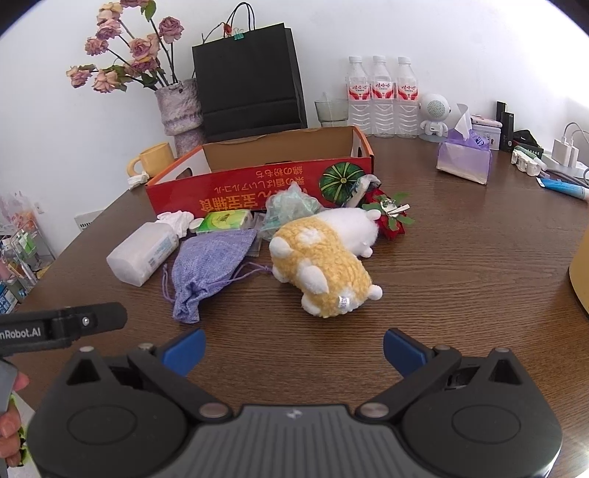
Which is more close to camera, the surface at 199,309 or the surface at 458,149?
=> The surface at 199,309
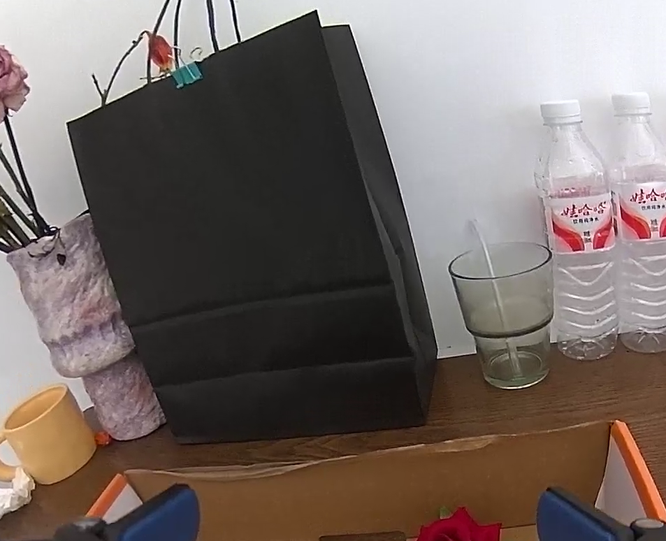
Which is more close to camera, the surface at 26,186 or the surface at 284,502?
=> The surface at 284,502
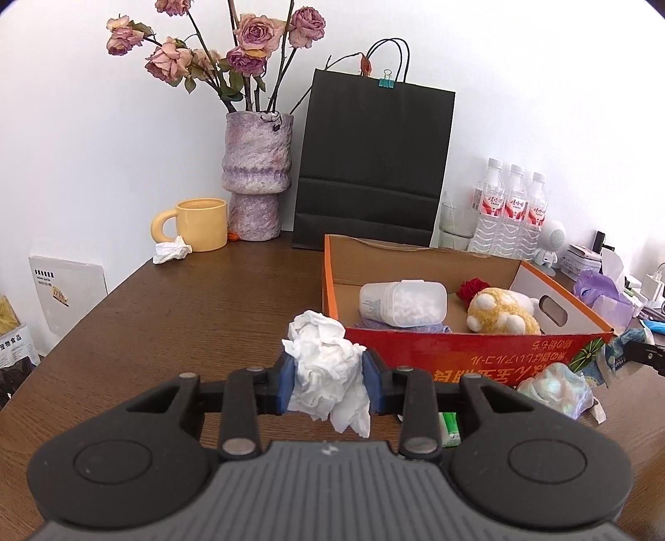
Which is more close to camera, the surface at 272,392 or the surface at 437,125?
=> The surface at 272,392
